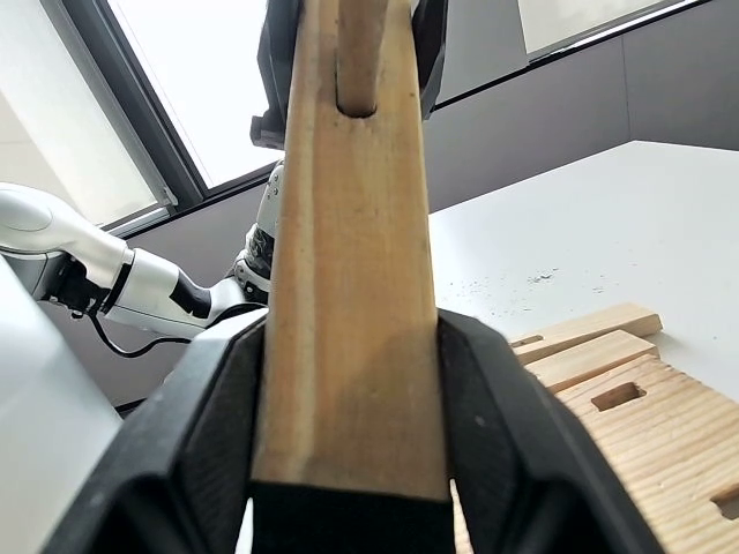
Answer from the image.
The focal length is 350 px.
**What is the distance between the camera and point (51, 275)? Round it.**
34 centimetres

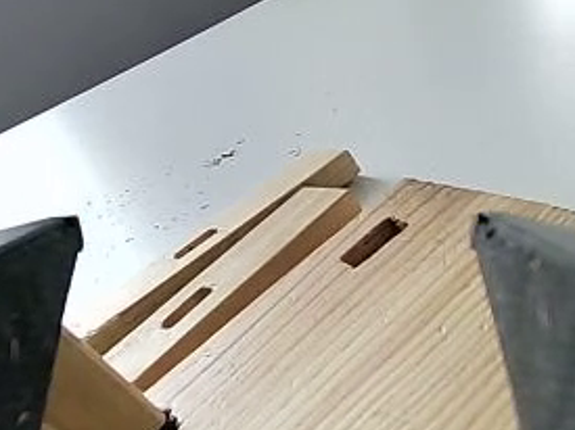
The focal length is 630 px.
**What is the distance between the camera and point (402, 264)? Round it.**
27 centimetres

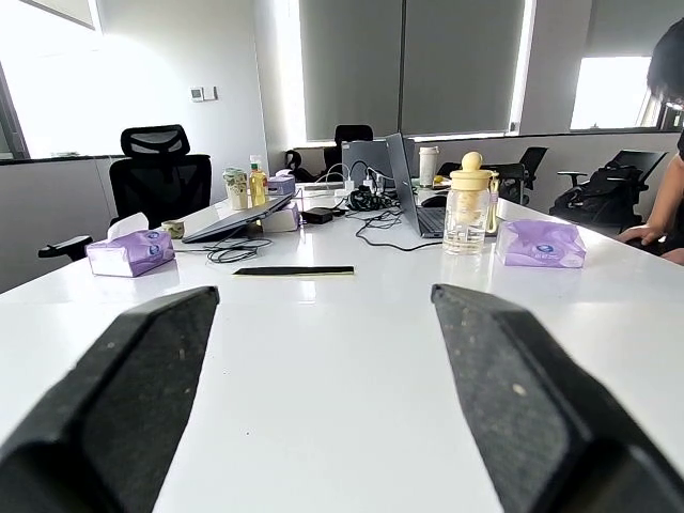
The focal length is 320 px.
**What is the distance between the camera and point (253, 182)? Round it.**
113 centimetres

